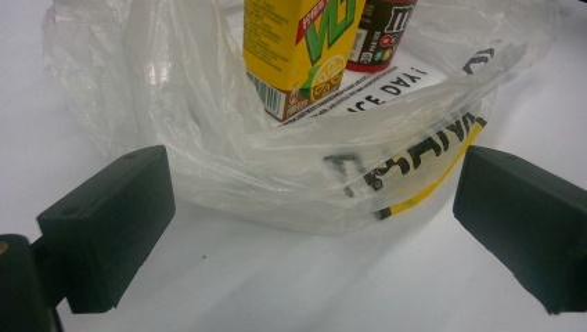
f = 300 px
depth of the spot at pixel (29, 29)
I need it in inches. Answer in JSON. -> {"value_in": 9.0}
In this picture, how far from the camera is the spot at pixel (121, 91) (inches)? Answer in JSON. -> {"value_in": 6.1}
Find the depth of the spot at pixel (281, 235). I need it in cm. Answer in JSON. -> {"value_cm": 14.5}
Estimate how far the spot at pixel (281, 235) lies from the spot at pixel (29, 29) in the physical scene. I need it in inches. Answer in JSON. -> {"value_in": 10.0}
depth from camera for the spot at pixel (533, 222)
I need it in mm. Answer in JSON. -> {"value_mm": 67}
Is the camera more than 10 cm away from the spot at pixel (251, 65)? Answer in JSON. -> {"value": true}
